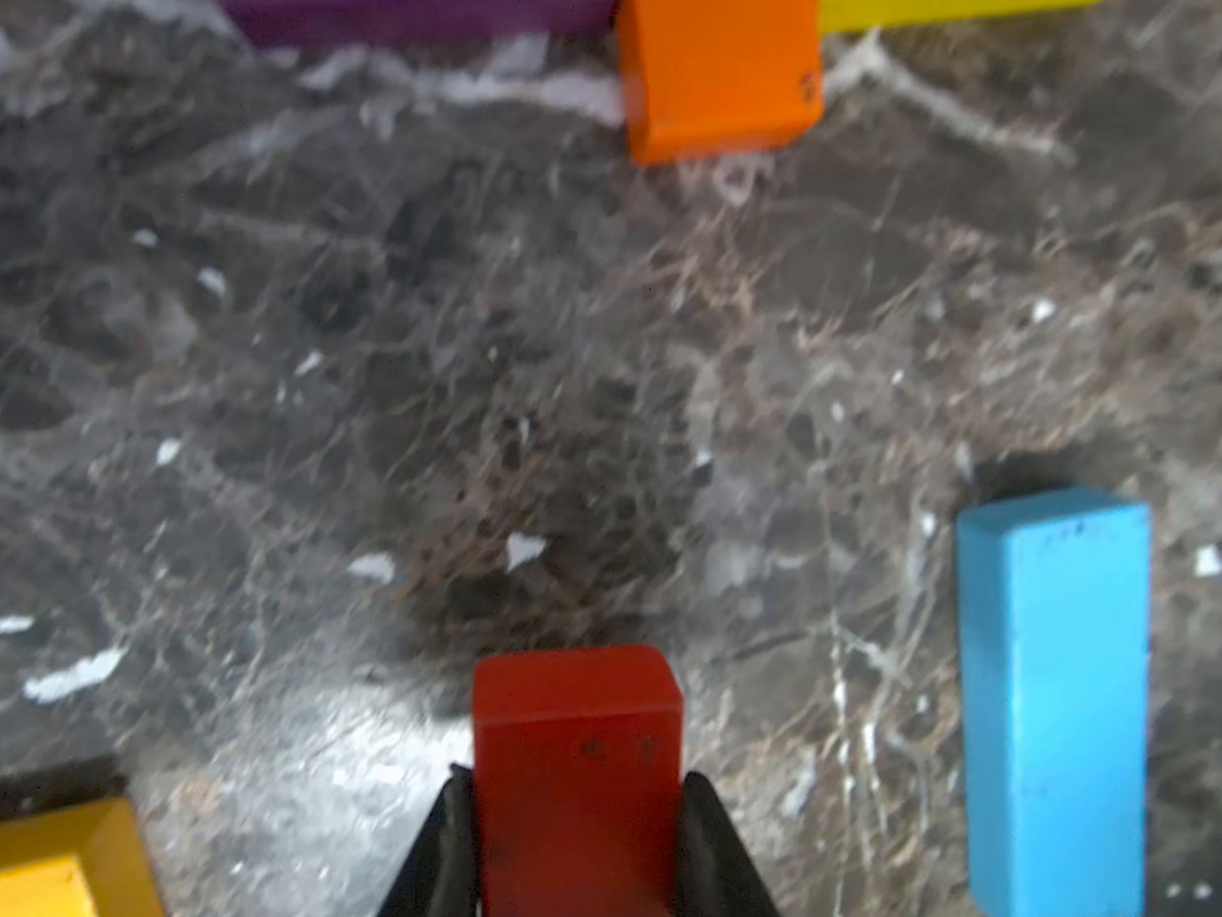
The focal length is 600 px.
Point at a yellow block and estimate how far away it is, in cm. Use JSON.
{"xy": [12, 916], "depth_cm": 10.1}
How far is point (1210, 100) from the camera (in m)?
0.114
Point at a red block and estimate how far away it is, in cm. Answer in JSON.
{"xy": [574, 716], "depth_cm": 8.1}
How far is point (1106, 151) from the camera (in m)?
0.114
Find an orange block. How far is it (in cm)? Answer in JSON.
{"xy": [722, 6], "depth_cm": 9.0}
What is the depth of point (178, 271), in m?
0.102
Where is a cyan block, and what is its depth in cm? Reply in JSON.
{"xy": [1053, 554], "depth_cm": 11.0}
